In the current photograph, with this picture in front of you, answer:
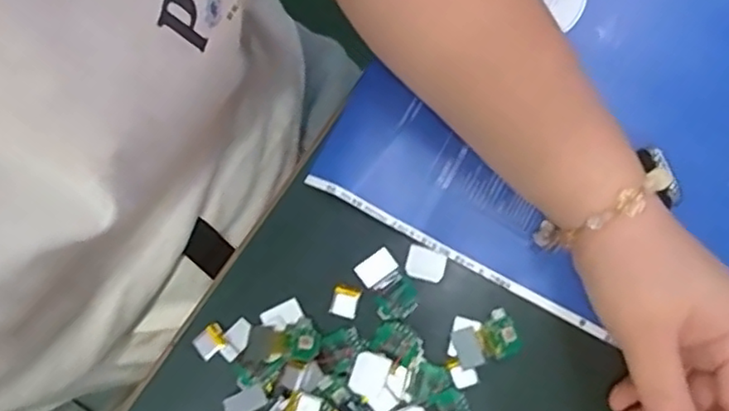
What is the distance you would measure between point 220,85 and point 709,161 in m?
0.287

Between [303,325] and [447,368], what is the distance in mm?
82

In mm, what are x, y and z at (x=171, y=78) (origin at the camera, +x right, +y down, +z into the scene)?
(-78, -52, 265)

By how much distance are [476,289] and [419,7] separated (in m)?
0.156

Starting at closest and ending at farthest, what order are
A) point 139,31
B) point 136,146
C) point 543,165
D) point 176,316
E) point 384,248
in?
1. point 139,31
2. point 136,146
3. point 543,165
4. point 384,248
5. point 176,316

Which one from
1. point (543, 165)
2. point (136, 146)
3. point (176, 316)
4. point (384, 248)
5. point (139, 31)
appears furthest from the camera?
point (176, 316)

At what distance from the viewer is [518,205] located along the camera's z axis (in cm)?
37.4

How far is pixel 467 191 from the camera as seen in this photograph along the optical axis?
1.258 ft

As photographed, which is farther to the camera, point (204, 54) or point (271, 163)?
point (271, 163)

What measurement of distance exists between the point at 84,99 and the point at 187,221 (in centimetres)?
16.0

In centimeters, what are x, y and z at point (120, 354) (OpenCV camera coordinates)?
(-15.4, 9.4, 41.0)

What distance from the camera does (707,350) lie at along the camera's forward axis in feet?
0.968

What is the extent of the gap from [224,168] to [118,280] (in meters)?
0.096

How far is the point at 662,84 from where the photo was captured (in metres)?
0.398

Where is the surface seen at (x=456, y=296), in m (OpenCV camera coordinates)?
(0.051, 0.051, 0.365)

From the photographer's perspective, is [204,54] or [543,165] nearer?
[204,54]

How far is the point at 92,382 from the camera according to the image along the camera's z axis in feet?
1.358

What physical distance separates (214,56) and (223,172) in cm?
12.0

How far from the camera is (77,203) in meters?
0.254

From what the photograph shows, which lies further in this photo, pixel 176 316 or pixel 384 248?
pixel 176 316

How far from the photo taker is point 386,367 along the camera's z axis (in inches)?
13.53

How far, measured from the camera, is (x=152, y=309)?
39.9 centimetres

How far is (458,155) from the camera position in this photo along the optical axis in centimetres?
38.2
